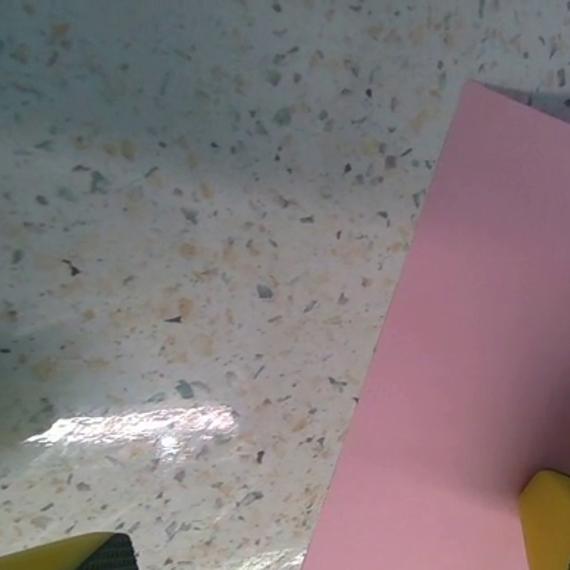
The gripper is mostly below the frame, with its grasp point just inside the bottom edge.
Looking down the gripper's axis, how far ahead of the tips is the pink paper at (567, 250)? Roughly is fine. 0.09 m
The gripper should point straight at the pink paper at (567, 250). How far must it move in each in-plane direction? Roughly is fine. right 0.06 m; up 0.03 m
